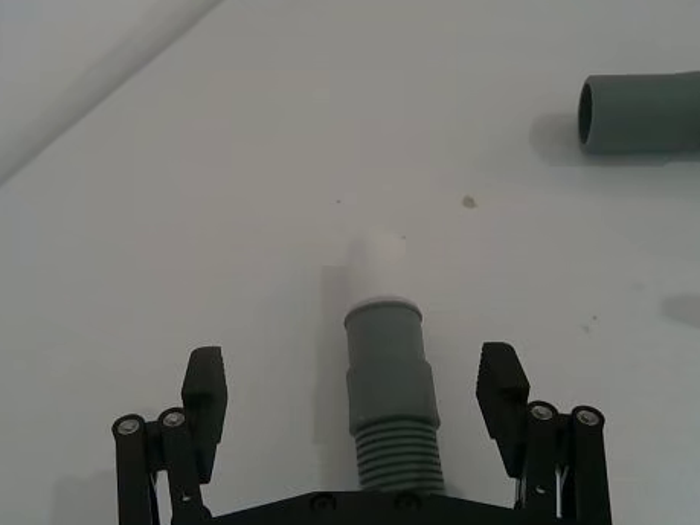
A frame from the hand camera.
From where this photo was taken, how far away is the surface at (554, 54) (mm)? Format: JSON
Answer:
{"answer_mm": 275}
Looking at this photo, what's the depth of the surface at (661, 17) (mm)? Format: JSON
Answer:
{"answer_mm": 290}
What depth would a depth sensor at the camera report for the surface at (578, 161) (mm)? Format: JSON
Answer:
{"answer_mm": 241}
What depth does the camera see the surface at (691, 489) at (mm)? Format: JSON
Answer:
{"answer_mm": 173}
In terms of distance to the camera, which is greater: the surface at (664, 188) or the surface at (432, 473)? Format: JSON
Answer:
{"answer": "surface at (664, 188)"}
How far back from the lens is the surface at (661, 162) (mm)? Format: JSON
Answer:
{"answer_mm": 240}
